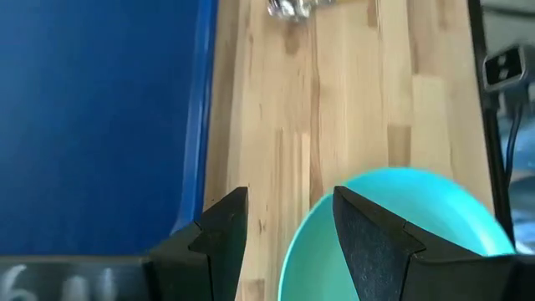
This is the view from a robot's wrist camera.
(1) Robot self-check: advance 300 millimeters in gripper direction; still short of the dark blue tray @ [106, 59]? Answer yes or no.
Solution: no
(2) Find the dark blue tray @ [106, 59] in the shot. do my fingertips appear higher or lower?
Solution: lower
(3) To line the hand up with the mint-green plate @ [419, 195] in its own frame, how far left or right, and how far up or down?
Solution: right by 150 millimeters, down by 86 millimeters
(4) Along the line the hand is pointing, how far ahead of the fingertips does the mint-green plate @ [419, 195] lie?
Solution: 160 millimeters
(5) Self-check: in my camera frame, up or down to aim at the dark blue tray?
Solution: up
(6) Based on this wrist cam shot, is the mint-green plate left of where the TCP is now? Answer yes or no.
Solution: no
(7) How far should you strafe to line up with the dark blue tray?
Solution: left by 182 millimeters
